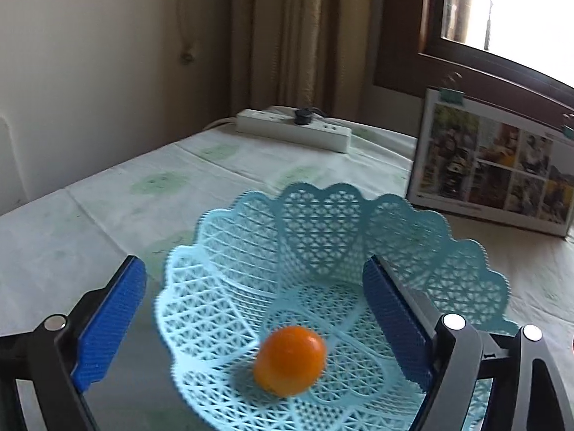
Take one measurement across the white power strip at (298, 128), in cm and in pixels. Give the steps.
Real size: about 18.7 cm
Opposite edges: (236, 116), (350, 139)
Apparent size = sqrt((350 - 236)^2 + (139 - 116)^2) = 116 px
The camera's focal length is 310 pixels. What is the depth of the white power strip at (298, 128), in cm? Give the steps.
Distance = focal length * real size / apparent size = 310 * 18.7 / 116 = 50.0 cm
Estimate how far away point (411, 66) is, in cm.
69.3
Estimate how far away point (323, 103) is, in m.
0.770
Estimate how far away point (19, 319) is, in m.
0.158
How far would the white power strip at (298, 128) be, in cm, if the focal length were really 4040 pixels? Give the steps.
Distance = focal length * real size / apparent size = 4040 * 18.7 / 116 = 651.3 cm
